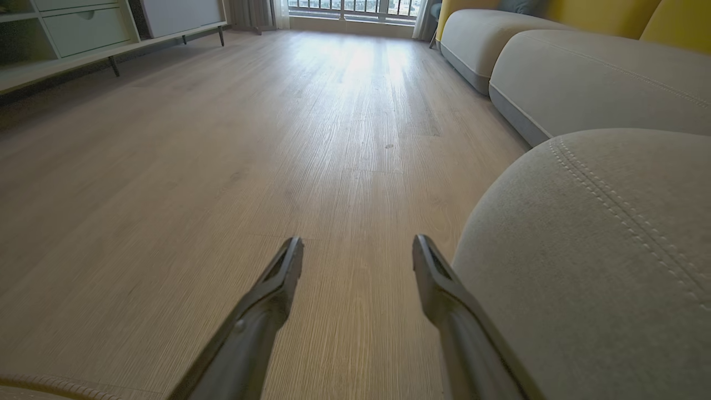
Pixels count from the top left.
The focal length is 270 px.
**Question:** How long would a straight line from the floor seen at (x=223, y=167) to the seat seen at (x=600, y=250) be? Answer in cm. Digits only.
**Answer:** 84

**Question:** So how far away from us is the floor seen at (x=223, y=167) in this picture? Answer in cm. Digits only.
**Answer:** 80

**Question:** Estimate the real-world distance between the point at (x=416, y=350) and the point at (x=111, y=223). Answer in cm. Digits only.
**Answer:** 69

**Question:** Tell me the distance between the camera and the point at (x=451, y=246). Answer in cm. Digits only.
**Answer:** 59

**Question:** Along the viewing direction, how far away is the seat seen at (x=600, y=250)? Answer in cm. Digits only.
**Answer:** 16

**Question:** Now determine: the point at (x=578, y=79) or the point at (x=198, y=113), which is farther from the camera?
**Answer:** point at (x=198, y=113)

